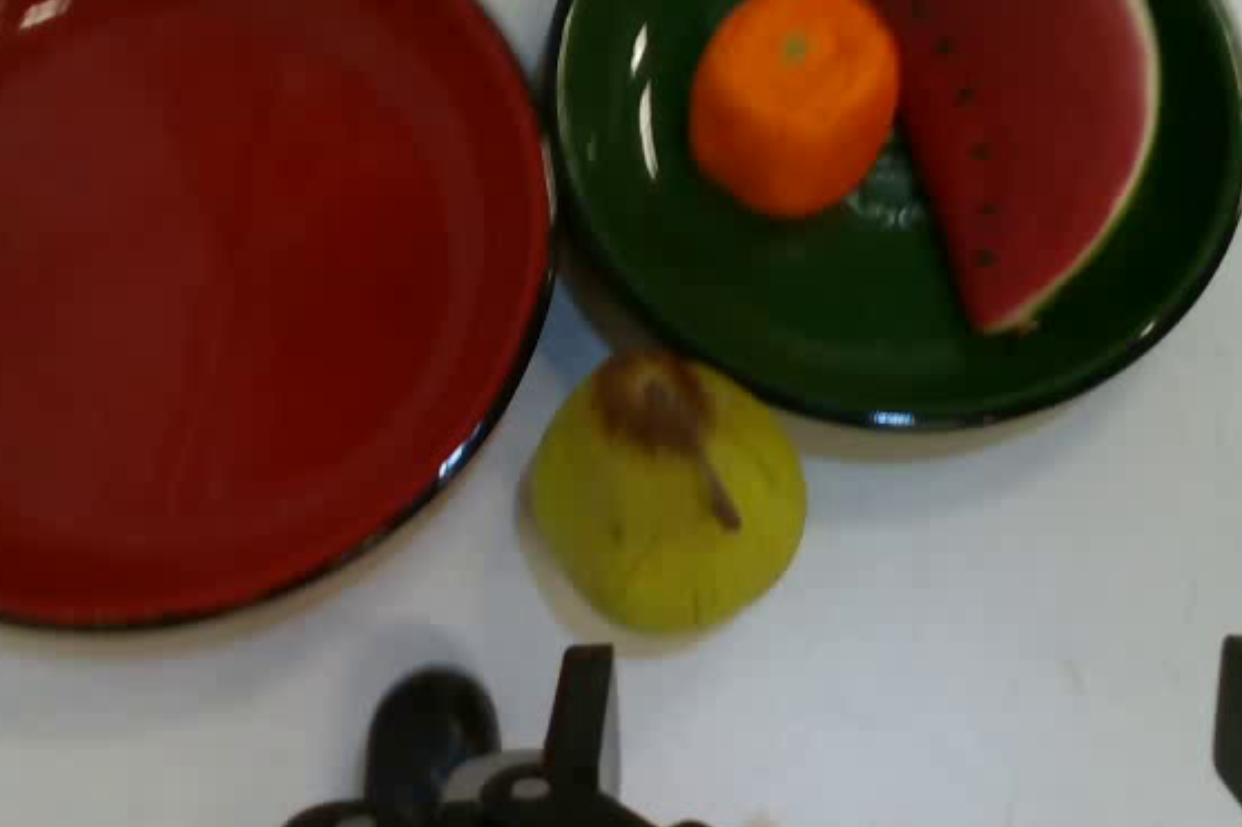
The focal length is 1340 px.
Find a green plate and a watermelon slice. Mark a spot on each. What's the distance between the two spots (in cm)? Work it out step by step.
Green plate: at (683, 246), depth ≈ 44.0 cm
Watermelon slice: at (1031, 101), depth ≈ 42.2 cm
Gap in the image plane ≈ 11.6 cm
Depth gap = 44.0 - 42.2 = 1.8 cm
Straight-line distance = sqrt(gap in the image plane^2 + depth gap^2) = sqrt(11.6^2 + 1.8^2) = 11.7 cm
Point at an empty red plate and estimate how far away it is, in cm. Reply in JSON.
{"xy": [195, 270], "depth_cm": 43.0}
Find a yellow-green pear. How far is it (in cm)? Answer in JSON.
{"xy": [670, 495], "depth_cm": 34.5}
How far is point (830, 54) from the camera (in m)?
0.407
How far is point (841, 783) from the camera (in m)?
0.391
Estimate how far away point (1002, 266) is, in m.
0.423
